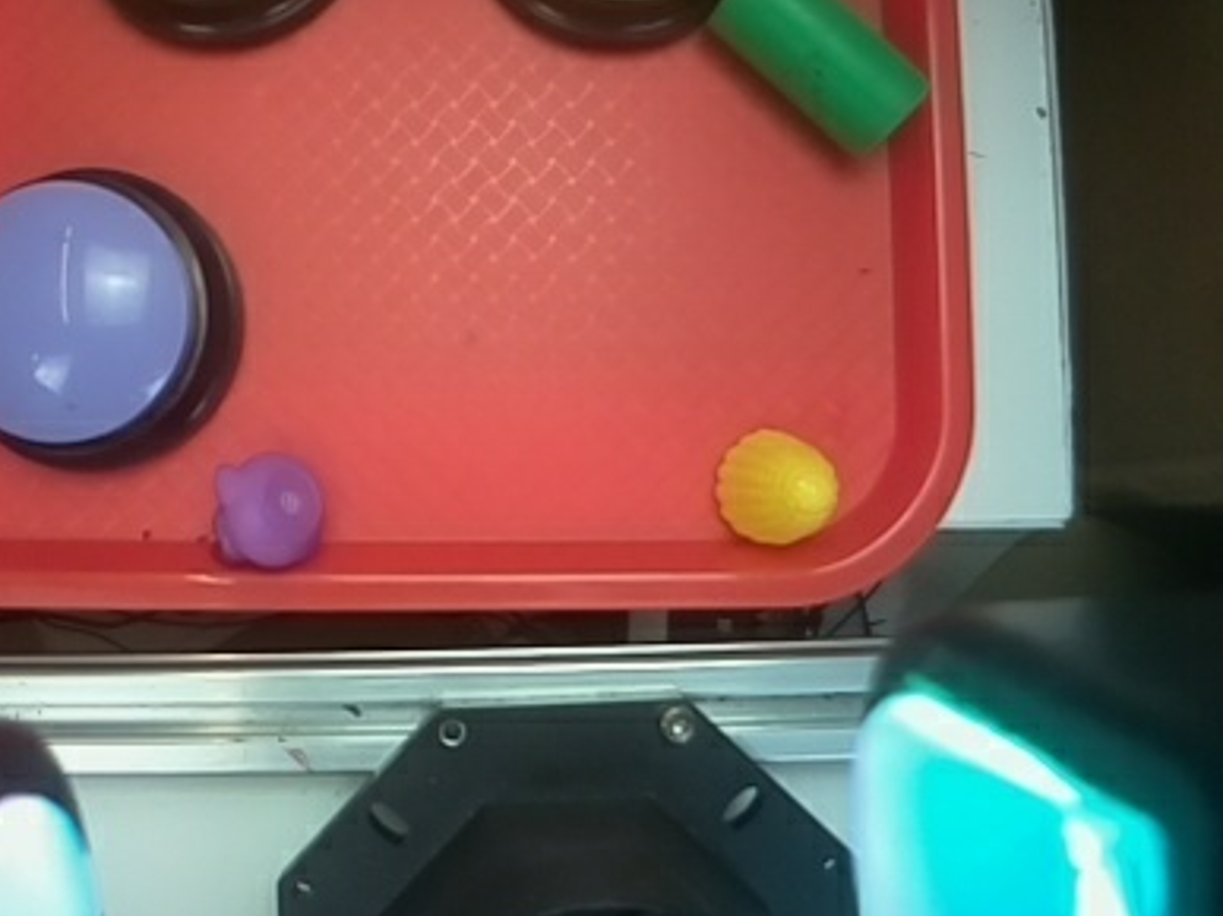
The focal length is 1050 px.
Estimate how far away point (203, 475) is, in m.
0.303
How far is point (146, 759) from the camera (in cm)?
29.4
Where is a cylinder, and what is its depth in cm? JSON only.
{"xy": [820, 52], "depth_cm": 28.7}
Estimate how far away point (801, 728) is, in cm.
29.9
